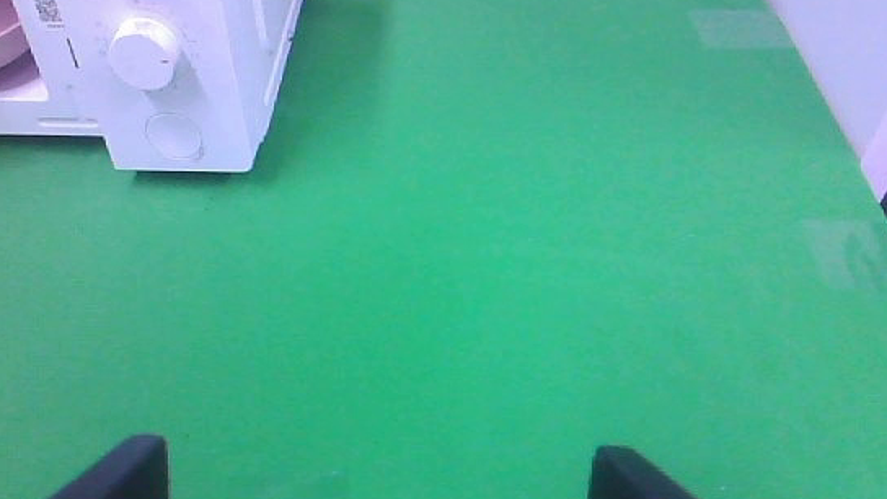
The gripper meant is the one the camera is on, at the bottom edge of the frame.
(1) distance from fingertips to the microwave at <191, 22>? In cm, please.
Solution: Approx. 38.4 cm
